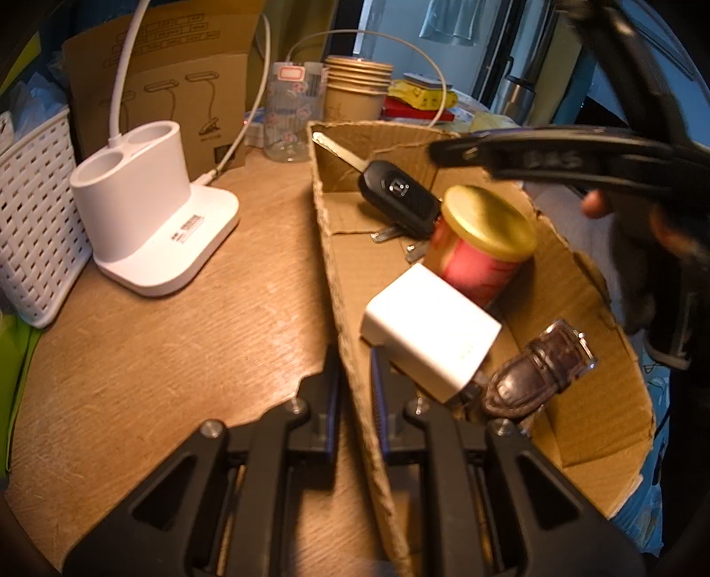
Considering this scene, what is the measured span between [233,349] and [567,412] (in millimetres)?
187

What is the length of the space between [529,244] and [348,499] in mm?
145

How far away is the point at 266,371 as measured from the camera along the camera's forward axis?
122 millimetres

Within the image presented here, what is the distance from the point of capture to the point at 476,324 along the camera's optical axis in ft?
0.391

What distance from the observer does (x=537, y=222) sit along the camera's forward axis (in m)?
0.132

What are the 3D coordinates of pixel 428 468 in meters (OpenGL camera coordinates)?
(0.020, -0.046, -0.056)

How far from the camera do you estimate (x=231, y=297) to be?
0.145 metres

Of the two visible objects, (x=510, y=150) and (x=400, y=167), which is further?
(x=400, y=167)

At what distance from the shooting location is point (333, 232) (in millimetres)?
187

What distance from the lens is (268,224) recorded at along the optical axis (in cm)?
18.9

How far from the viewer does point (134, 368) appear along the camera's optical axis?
10.5cm

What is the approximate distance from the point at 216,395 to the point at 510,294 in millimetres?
179

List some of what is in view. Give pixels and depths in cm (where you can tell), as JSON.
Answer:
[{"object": "cardboard box", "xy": [590, 426]}, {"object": "white charger block", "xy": [431, 333], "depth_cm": 11.4}, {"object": "gold-lidded red jar", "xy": [484, 240], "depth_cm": 11.0}, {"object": "upright cardboard sheet", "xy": [178, 89], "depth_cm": 14.1}, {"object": "brown leather watch strap", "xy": [537, 373], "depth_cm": 7.0}, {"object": "white basket", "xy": [31, 218]}]

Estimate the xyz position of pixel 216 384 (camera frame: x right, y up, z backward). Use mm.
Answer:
(-64, -47, -113)

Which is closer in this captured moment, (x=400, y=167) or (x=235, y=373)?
(x=235, y=373)

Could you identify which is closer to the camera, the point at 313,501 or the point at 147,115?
the point at 313,501

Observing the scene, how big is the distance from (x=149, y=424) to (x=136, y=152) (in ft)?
0.490

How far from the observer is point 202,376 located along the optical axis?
11.3 centimetres
